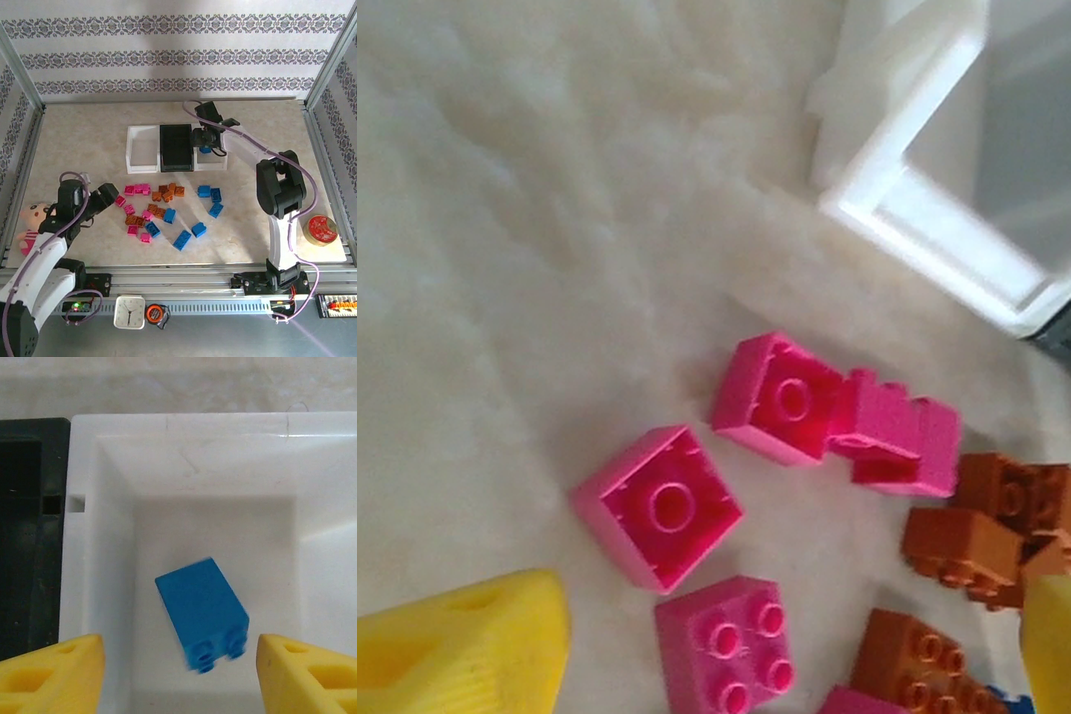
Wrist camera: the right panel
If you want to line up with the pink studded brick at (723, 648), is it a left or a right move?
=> left
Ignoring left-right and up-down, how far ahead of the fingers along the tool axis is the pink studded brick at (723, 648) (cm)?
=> 5.4
